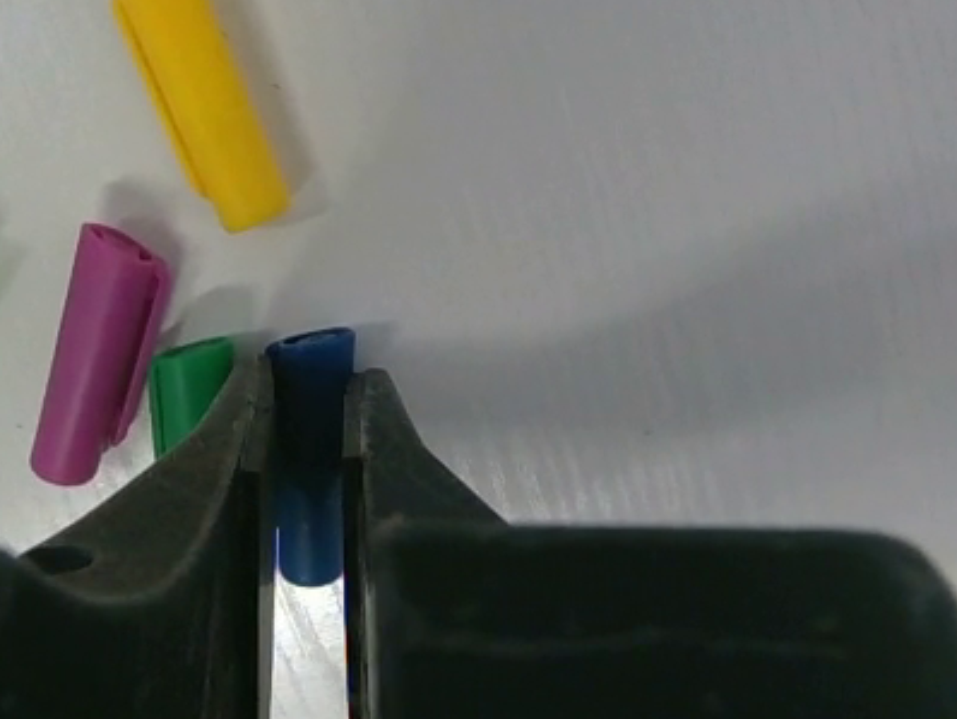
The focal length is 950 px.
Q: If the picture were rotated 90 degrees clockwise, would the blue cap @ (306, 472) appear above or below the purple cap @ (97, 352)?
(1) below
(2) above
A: 1
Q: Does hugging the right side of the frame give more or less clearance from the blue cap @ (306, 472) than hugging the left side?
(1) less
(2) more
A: 2
